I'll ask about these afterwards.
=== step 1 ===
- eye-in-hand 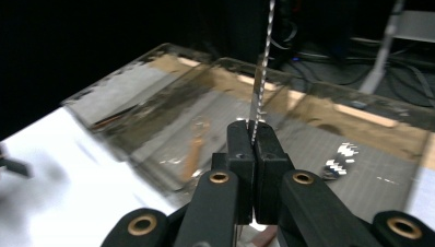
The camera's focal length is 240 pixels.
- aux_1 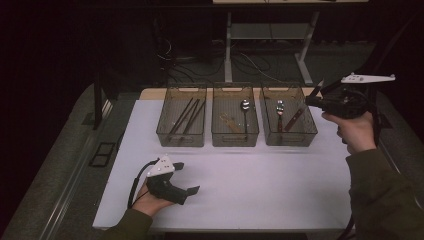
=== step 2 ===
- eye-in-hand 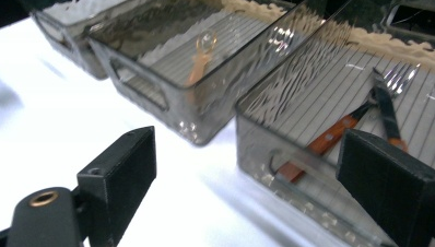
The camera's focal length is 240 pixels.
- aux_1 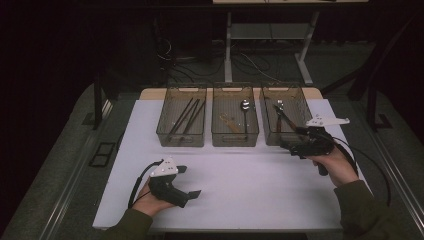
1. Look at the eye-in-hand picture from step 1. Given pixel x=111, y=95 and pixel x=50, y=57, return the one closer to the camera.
That's pixel x=111, y=95.
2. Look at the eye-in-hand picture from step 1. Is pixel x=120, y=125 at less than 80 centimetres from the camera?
yes
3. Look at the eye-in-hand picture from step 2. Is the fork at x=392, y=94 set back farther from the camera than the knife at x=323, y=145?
yes
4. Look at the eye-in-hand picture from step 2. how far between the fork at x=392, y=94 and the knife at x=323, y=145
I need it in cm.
Around 11.8 centimetres.
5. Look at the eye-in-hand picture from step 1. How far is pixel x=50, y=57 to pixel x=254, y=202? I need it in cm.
It comes to 119.6 centimetres.
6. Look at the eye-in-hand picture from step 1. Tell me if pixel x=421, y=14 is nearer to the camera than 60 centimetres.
no
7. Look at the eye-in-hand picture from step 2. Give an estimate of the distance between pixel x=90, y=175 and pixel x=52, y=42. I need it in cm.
Estimated: 38.4 centimetres.
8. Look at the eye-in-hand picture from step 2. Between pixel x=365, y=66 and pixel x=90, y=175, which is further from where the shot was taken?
Pixel x=365, y=66 lies farther out.
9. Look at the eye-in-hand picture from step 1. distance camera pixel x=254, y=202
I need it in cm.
8.3 centimetres, roughly.
